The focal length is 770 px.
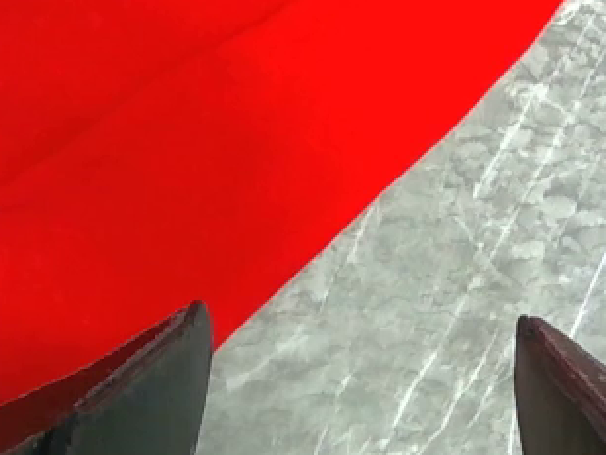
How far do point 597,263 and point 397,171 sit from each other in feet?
0.525

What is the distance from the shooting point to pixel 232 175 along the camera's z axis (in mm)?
297

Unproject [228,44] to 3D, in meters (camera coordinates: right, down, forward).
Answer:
(-0.027, -0.069, 0.295)

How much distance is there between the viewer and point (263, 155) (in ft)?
0.996

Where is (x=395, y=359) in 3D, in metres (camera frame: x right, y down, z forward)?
(0.043, 0.061, 0.350)

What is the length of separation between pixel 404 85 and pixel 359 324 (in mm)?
107

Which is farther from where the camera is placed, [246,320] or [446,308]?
[446,308]

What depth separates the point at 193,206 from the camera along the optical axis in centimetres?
29.0

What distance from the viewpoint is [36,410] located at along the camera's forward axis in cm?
9.7

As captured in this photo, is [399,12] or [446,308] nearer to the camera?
[399,12]

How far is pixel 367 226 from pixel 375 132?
0.136ft

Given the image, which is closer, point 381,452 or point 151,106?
point 151,106

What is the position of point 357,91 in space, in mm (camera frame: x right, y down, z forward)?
(24, -57, 323)

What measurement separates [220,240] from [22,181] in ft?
0.237

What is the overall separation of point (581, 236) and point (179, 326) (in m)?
0.329

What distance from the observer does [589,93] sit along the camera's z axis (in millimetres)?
413

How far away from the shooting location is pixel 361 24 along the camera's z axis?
1.061 feet

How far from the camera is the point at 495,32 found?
36.1cm

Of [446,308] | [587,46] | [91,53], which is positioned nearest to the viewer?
[91,53]

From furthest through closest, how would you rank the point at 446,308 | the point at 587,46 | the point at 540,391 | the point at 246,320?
1. the point at 587,46
2. the point at 446,308
3. the point at 246,320
4. the point at 540,391

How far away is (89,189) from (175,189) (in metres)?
0.031

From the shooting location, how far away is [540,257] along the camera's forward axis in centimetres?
39.8

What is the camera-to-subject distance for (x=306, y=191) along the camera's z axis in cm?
31.4
